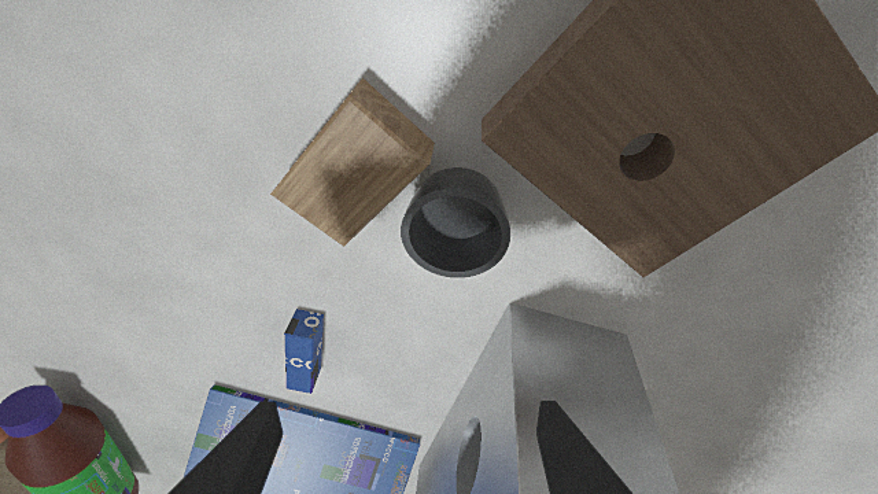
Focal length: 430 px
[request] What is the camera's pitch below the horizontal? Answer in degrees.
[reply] 52
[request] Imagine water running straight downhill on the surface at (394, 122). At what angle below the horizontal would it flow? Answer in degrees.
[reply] 89
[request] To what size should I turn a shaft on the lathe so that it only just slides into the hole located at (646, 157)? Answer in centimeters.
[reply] 2
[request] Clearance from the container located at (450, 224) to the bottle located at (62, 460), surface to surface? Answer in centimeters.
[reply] 28
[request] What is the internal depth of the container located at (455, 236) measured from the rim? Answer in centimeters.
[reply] 2
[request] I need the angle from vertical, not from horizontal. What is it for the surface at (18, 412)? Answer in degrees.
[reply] 0
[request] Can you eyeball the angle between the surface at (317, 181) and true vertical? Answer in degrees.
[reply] 90
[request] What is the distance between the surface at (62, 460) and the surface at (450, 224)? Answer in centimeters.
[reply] 32
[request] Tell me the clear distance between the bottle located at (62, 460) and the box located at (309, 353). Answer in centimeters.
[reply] 17
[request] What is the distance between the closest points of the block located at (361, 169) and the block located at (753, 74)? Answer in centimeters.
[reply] 2
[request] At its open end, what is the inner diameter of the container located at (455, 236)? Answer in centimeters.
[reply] 4
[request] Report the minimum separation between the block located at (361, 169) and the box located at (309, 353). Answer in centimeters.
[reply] 7
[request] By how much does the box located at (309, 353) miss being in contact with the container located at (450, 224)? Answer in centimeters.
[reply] 8
